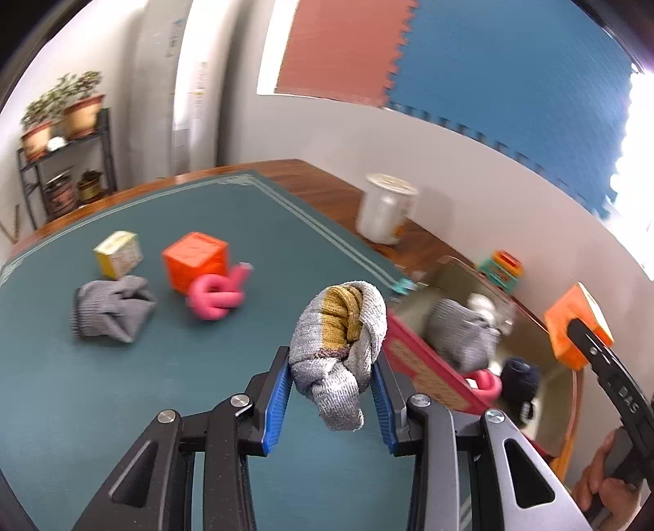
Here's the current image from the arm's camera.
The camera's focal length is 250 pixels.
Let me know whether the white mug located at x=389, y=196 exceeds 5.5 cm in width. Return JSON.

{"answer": true}

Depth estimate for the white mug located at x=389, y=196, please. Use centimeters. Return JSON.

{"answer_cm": 37}

